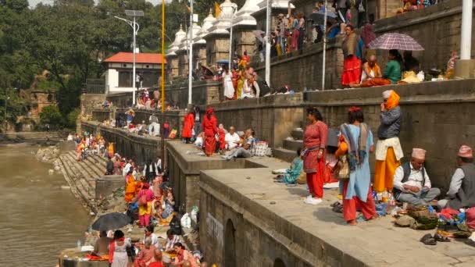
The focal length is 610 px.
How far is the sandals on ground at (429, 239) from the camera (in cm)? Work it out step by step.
Opposite edges: (419, 240), (437, 240)
Actual size ≈ 18.7 cm
Size in pixels = 437 - 419 = 18 px
Distance = focal length × actual size / size in pixels = 610 × 18.7 / 18 = 633.7 cm
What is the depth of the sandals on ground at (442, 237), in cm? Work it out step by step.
Opposite edges: (433, 235), (450, 241)
Actual size ≈ 19.4 cm
Size in pixels = √((450 - 433)² + (241 - 235)²) = 18 px
Distance = focal length × actual size / size in pixels = 610 × 19.4 / 18 = 657.4 cm
